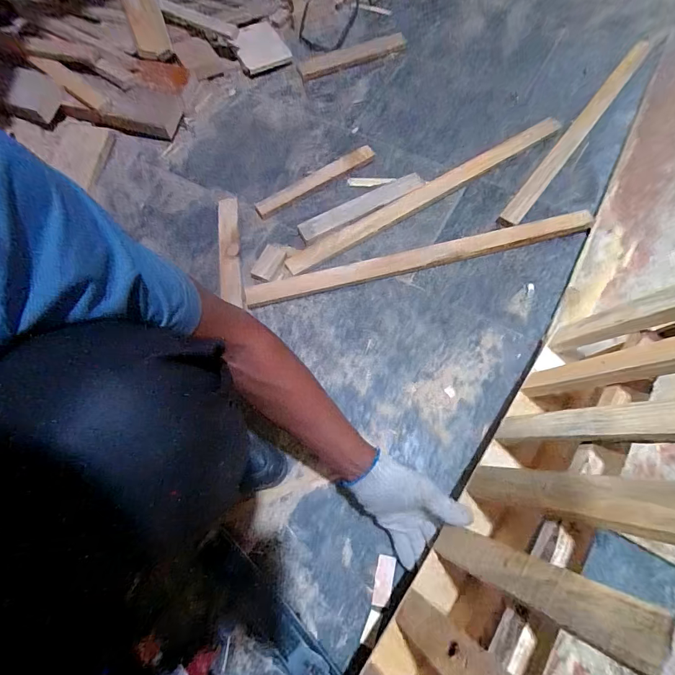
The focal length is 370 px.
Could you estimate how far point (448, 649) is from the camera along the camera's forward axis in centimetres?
33.4

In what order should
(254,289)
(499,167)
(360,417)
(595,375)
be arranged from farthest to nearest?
(499,167) > (254,289) > (360,417) > (595,375)

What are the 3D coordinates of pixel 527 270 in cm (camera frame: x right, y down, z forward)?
(35.1, -12.4, 67.8)

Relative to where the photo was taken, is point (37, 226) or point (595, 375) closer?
point (37, 226)

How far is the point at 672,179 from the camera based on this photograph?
2.334 feet

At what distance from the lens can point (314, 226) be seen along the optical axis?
2.411 feet

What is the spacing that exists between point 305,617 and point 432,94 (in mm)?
1069

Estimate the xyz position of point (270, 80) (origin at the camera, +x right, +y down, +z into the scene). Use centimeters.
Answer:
(-17.0, -65.2, 93.4)

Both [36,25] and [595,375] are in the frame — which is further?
[36,25]

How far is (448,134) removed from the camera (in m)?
0.838

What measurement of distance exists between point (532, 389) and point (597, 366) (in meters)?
0.107

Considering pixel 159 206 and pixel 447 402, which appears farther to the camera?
pixel 159 206

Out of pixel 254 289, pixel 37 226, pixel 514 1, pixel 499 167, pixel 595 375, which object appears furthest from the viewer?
pixel 514 1

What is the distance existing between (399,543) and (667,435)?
0.338m

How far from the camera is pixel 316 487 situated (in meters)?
0.557

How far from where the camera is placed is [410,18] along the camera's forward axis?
1.042 metres

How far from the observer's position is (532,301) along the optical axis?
65.5 centimetres

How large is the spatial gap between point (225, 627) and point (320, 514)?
17.9cm

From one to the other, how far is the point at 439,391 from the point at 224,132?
0.786 meters

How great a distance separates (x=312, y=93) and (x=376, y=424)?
0.803 meters

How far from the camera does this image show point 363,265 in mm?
682

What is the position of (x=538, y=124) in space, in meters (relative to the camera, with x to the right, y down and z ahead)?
(0.440, -0.467, 0.806)

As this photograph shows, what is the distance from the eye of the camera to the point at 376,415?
1.952 ft
